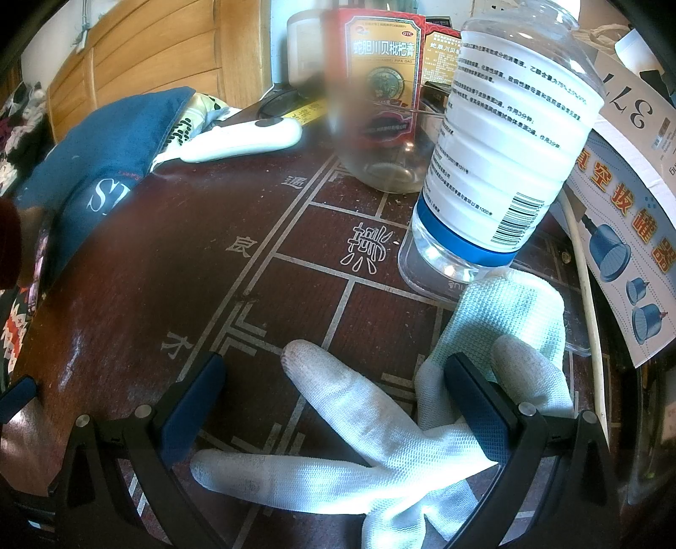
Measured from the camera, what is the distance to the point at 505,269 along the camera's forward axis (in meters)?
0.099

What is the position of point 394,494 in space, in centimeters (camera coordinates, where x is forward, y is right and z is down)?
(6.4, 2.0, 7.4)

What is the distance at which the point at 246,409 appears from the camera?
98 millimetres

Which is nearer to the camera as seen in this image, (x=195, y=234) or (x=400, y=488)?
(x=400, y=488)

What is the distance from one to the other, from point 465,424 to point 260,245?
142mm

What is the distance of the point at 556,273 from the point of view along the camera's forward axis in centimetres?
14.4

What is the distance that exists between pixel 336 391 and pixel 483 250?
88 millimetres

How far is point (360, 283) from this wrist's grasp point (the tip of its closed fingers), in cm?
3.7

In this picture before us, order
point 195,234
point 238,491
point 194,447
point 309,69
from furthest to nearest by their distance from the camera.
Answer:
point 309,69
point 195,234
point 194,447
point 238,491

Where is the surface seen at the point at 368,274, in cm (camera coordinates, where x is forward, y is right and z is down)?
(14.2, 1.7, -0.2)

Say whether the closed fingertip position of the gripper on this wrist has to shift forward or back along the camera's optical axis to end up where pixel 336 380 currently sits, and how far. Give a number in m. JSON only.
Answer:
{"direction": "back", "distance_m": 0.037}

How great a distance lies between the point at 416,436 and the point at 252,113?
0.413 metres

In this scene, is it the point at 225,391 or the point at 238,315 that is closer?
the point at 225,391

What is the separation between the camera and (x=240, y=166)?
0.697 feet

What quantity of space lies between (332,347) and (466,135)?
0.352 feet

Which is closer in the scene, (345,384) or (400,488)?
(400,488)

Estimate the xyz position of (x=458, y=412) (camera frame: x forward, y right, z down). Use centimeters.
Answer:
(9.3, 5.2, 5.8)

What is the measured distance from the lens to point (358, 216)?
0.170 metres

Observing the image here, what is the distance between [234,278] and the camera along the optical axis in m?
0.139

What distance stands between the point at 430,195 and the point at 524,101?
2.62 inches

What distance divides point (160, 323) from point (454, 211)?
0.527ft

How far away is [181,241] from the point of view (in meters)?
0.157

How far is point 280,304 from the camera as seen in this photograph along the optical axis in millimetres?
130

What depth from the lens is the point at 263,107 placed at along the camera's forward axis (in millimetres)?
281

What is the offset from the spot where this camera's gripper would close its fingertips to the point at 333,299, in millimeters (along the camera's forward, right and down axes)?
(3, -3, -26)

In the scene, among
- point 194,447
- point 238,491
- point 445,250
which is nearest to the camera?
point 238,491

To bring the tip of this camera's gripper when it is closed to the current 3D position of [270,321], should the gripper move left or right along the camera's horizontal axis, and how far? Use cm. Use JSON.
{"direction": "left", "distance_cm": 3.4}
